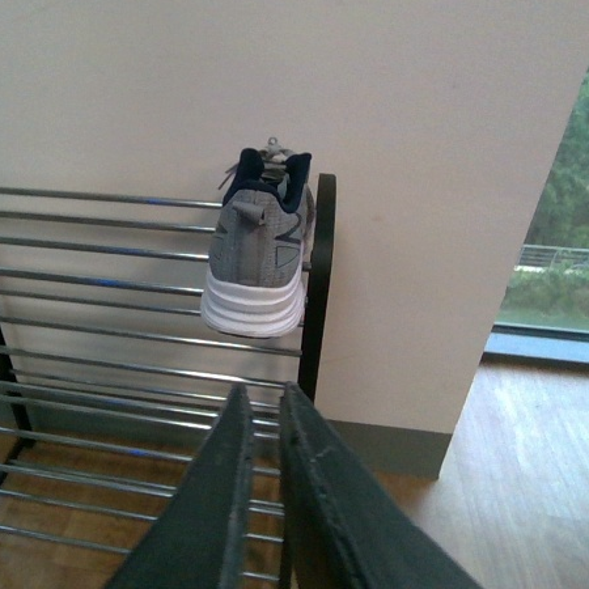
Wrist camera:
**What's the span of the sneaker seen at (x=253, y=297) along its longest direction?
1) 3.0 cm
2) 5.0 cm
3) 14.1 cm
4) 8.4 cm**
3

**How broad is the sneaker seen at (x=253, y=297)?
1) 7.0 cm
2) 3.3 cm**
1

**How far away from the viewer does the sneaker seen at (x=253, y=297) sit?
1) 54.7 cm
2) 17.0 cm
3) 25.1 cm
4) 37.1 cm**
4

